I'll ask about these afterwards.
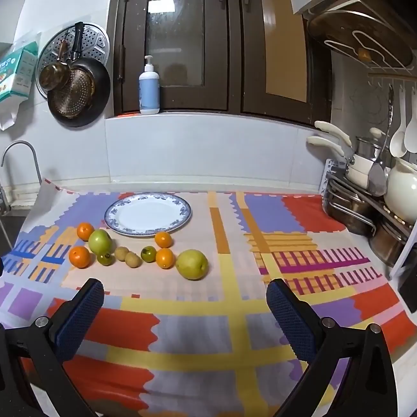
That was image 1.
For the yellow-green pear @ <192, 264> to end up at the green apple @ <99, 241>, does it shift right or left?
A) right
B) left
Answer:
B
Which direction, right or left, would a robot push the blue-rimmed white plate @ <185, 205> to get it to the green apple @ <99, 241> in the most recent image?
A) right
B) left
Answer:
B
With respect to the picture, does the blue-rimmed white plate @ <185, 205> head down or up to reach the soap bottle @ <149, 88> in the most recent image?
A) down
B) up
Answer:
B
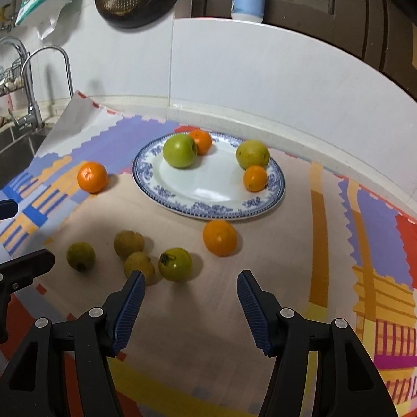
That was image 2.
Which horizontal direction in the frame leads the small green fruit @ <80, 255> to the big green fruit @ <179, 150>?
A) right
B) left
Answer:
A
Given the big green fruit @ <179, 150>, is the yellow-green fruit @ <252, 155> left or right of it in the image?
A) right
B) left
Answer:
A
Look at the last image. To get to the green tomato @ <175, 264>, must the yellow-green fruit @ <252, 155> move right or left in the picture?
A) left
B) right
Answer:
A
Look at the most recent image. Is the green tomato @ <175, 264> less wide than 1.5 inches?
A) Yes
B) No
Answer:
A
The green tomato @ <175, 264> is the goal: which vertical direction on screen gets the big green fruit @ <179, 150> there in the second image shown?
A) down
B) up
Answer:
A
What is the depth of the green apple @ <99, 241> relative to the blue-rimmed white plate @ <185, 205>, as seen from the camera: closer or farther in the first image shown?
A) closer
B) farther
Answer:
A
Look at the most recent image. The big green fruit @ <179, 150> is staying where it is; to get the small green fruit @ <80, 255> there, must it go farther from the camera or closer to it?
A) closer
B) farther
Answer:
B
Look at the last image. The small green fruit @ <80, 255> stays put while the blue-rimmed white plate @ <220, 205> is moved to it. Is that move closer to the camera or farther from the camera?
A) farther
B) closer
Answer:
B
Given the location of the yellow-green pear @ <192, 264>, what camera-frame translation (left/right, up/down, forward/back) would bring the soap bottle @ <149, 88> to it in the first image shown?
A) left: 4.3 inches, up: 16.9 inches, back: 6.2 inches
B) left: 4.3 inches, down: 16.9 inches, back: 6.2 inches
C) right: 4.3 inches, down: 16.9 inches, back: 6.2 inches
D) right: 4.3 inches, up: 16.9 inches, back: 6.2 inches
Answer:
C
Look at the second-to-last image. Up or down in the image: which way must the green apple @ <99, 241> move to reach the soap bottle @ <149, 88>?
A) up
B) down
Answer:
A
